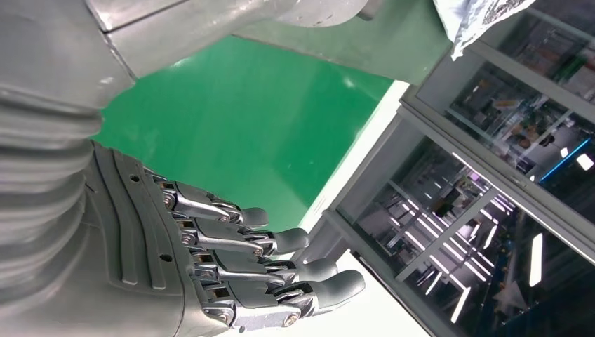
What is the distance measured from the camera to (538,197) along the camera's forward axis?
6.350 feet

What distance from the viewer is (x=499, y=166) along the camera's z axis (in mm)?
2027
